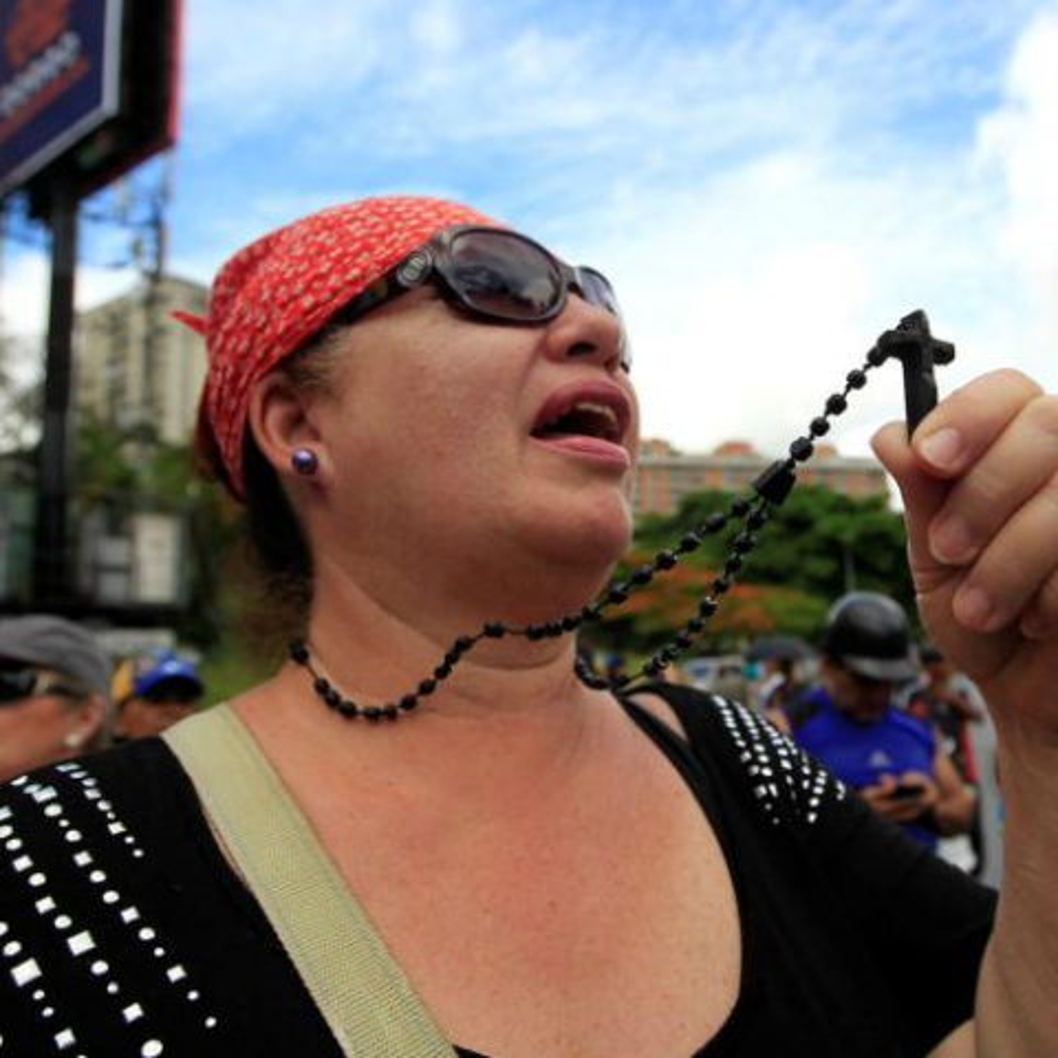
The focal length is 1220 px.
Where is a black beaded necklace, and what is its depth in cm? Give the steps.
Pixel: (739, 543)
Opposite edges: (342, 715), (951, 358)
Size in pixels = sqrt((951 - 342)^2 + (715 - 358)^2) = 706 px
True size ≈ 28.3 cm
Distance = focal length * true size / size in pixels = 1220 * 28.3 / 706 = 48.9 cm
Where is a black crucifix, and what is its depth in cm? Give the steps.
Pixel: (915, 362)
Opposite edges: (909, 314), (913, 435)
Size in pixels = sqrt((913 - 909)^2 + (435 - 314)^2) = 121 px
True size ≈ 4.7 cm
Distance = focal length * true size / size in pixels = 1220 * 4.7 / 121 = 47.4 cm
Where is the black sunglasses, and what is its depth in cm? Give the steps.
Pixel: (492, 281)
Opposite edges: (344, 305), (611, 289)
Size in pixels = sqrt((611 - 344)^2 + (305 - 289)^2) = 267 px
True size ≈ 15.2 cm
Distance = focal length * true size / size in pixels = 1220 * 15.2 / 267 = 69.5 cm
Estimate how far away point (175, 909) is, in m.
0.537
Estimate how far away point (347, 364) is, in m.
0.694
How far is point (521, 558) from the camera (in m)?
0.649
